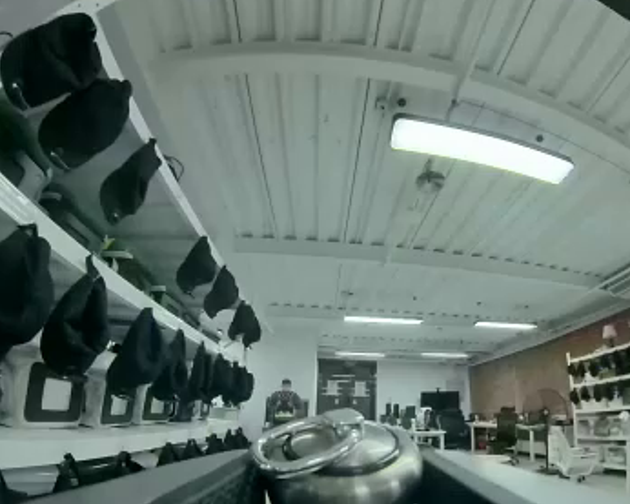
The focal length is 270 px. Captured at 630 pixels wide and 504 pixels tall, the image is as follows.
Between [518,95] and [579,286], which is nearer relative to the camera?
[518,95]

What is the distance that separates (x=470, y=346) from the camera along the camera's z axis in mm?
4645

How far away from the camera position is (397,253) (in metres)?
3.009

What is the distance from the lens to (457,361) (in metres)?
4.956

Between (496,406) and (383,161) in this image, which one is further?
(496,406)

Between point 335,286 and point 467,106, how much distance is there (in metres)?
2.846

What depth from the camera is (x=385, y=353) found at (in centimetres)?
482.1

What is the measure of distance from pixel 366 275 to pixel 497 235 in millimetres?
1666

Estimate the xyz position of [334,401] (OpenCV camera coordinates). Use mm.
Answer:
(345, 2876, 4777)

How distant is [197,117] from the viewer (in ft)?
6.144

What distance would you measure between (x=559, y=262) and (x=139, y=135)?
4.194m

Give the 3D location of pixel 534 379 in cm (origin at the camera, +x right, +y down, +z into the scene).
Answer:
(391.4, 207.7, 364.5)

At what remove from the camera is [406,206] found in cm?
247.9

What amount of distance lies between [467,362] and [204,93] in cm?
605.5

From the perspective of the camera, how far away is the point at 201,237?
1.151 meters

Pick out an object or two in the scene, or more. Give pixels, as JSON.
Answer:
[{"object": "lid", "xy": [374, 448]}]

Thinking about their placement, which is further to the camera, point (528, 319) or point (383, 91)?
point (528, 319)

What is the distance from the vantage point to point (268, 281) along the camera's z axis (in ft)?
12.868
